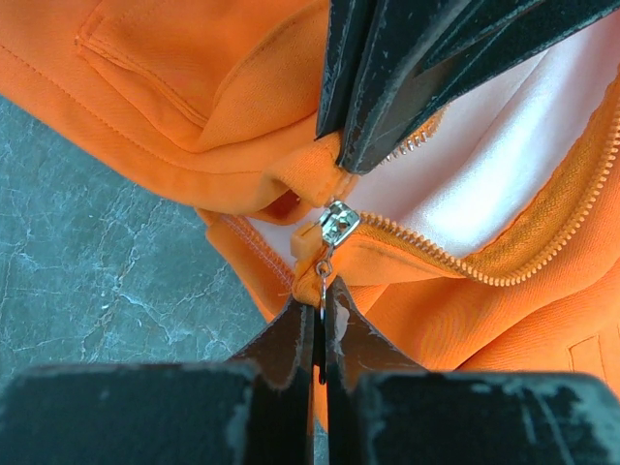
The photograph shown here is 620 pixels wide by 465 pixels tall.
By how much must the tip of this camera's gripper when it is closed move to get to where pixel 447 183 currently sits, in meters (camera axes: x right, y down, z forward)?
(0.044, -0.036, -0.002)

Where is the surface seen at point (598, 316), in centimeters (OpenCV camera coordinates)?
(12.1, 3.5, 16.9)

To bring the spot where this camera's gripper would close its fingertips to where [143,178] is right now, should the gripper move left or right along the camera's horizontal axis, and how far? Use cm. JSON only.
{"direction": "left", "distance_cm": 7.7}

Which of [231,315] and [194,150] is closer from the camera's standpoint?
[194,150]

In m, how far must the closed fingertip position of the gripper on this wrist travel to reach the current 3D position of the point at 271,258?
0.04

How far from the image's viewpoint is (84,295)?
0.24 m

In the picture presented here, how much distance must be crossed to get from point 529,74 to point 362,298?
0.333 ft

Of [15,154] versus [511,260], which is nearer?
[511,260]

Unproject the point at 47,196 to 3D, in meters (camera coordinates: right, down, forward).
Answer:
(-0.147, -0.020, 0.240)

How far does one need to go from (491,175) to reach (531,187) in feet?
0.05

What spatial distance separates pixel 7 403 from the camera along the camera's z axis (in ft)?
0.11

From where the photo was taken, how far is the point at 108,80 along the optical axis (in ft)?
0.60

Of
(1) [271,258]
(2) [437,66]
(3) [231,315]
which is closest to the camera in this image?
(2) [437,66]

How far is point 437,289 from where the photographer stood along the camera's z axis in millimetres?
187

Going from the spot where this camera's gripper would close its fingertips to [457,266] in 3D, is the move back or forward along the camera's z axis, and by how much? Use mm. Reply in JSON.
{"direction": "back", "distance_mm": 22}

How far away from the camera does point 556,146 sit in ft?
0.47

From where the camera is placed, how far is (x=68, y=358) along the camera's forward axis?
0.787 feet

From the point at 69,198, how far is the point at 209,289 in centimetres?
9.5

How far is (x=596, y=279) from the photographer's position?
0.16 m

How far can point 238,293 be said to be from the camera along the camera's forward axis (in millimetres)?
229

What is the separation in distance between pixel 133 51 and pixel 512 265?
0.585 ft

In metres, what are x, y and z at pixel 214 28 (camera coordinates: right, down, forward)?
(-0.045, -0.097, 0.201)

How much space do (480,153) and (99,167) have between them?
0.651 ft

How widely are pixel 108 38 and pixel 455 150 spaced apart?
0.15 metres

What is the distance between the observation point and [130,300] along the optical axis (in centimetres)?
23.5

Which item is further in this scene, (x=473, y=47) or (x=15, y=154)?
(x=15, y=154)

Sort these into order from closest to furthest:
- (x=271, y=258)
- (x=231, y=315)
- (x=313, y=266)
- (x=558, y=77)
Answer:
(x=313, y=266) < (x=558, y=77) < (x=271, y=258) < (x=231, y=315)
